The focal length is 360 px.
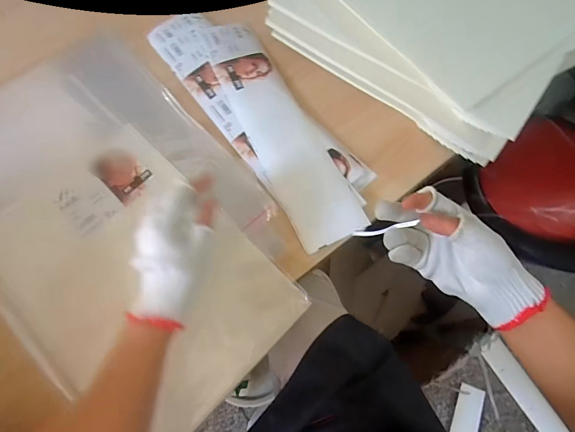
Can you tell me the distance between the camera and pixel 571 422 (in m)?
0.332

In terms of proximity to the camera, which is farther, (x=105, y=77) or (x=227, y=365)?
(x=105, y=77)

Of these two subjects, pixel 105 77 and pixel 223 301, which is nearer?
pixel 223 301

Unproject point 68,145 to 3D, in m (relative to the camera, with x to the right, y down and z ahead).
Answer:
(-0.313, -0.100, 0.511)

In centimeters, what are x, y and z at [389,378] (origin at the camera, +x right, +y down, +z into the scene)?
(13.3, 21.2, 46.9)

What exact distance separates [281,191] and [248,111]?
129 millimetres

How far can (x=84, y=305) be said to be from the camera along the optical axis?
1.437 feet

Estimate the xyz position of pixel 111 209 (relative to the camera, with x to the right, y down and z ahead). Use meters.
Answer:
(-0.236, -0.009, 0.479)

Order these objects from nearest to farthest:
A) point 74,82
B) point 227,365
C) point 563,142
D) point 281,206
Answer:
point 227,365 → point 281,206 → point 74,82 → point 563,142

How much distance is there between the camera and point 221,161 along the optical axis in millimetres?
508

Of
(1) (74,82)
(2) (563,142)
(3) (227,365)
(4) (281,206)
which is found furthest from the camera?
(2) (563,142)

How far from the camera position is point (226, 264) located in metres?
0.468

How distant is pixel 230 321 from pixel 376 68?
1.245 ft

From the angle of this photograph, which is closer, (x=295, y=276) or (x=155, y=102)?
(x=295, y=276)

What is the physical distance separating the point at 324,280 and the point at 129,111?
1.312 ft

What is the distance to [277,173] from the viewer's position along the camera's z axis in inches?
19.58

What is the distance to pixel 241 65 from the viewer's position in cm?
54.1

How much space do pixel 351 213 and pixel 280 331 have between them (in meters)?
0.177

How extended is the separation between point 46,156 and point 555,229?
96.0cm

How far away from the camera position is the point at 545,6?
1.476 feet

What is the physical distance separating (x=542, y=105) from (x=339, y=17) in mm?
1368

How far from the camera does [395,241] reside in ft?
1.138

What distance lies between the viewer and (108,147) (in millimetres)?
512
